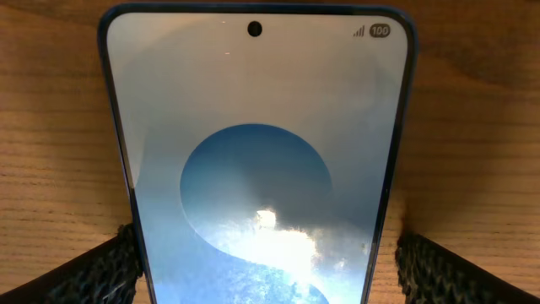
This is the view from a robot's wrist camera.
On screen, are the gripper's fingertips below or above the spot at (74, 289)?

Above.

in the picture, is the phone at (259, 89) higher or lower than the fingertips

Higher.

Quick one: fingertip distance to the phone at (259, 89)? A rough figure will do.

~2in.

